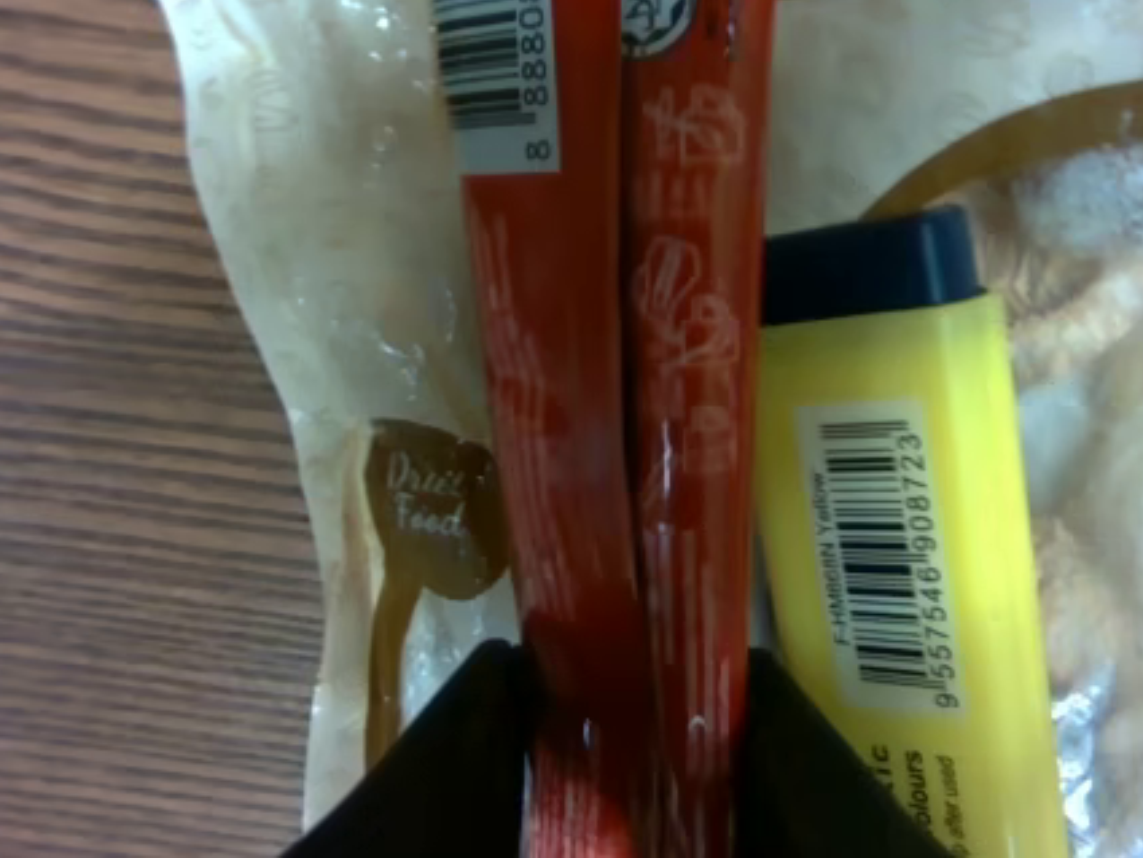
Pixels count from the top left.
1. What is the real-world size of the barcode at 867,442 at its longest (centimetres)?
3.1 cm.
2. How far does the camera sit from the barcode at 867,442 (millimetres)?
85 mm.
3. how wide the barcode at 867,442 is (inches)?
0.5 in.
